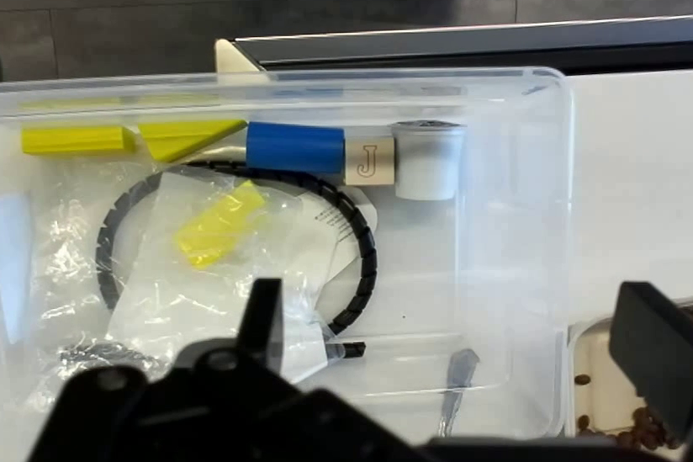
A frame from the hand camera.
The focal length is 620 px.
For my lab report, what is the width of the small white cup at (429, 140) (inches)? Roughly 1.6 in.
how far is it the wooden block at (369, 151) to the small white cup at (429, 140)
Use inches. Close to 1.5 in.
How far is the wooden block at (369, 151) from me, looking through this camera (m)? I'd estimate 0.391 m.
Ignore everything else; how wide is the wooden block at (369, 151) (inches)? Maybe 1.2 in.
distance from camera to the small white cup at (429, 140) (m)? It's about 0.392 m away.
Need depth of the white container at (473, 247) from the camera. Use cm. Around 43.0 cm.
